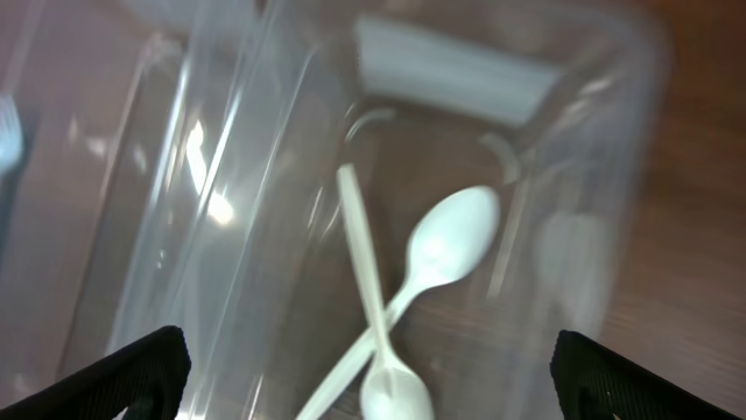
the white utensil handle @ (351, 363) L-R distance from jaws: 1.1 cm to the left
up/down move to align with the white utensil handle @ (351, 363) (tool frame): 9.4 cm down
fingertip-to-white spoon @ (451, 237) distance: 11.7 cm
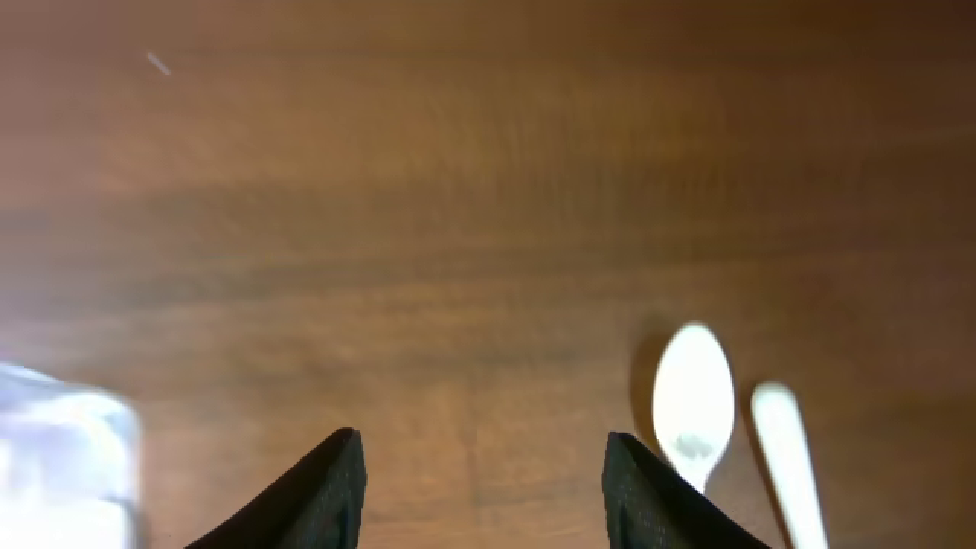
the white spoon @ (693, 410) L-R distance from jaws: 9.3 cm to the right
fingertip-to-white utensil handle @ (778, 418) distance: 19.6 cm
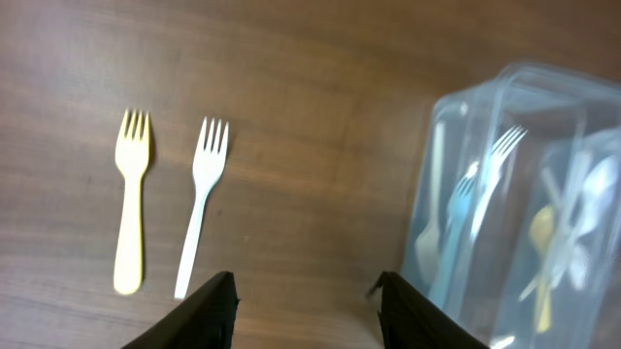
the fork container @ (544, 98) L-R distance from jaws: 20.4 cm to the right
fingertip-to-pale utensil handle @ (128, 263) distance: 24.7 cm
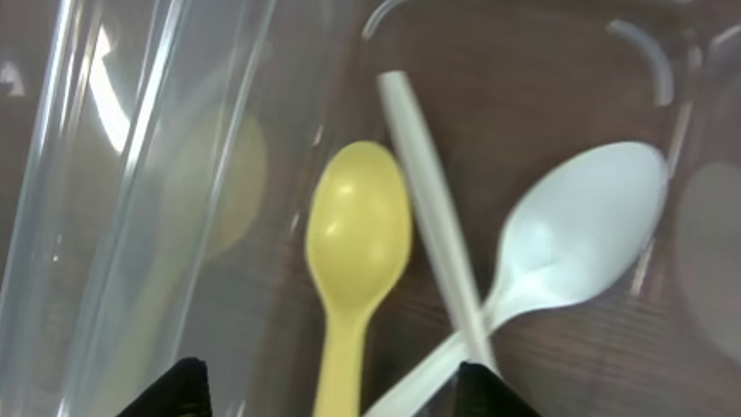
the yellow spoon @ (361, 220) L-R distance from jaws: 0.9 cm to the right
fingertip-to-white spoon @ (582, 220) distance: 10.6 cm
